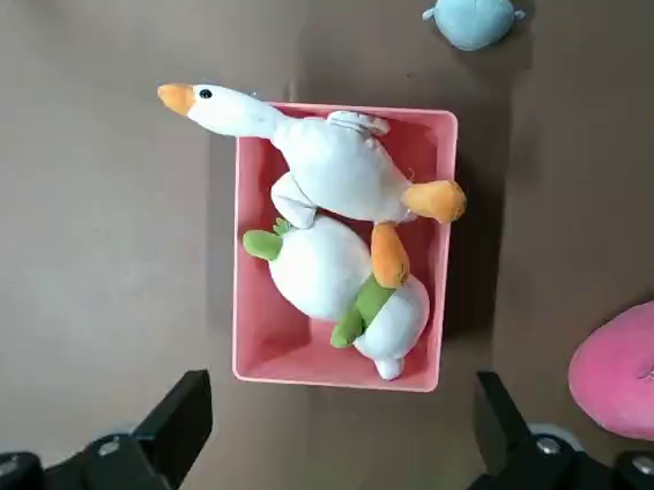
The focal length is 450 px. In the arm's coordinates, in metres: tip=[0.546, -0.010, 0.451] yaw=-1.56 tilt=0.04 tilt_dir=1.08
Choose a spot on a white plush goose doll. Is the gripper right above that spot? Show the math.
White plush goose doll: pixel (343, 173)
Where the gripper would land: (375, 236)
Error right in the picture ≈ -0.034 m
Error up in the picture ≈ 0.071 m
Picture right, in the arm's axes = (cos(yaw), sin(yaw)) = (cos(-1.56), sin(-1.56)) = (0.011, -1.000)
Picture up, in the arm's axes = (-sin(yaw), cos(yaw)) = (1.000, 0.011)
Move = error right * picture right + error up * picture up = -0.034 * (0.011, -1.000) + 0.071 * (1.000, 0.011) = (0.071, 0.035) m
Target = tip + move = (0.546, -0.010) + (0.071, 0.035) = (0.617, 0.025) m
Length of the move = sqrt(0.071^2 + 0.035^2) = 0.079 m
Lined up (within 0.02 m)? 0.079 >= 0.02, so no
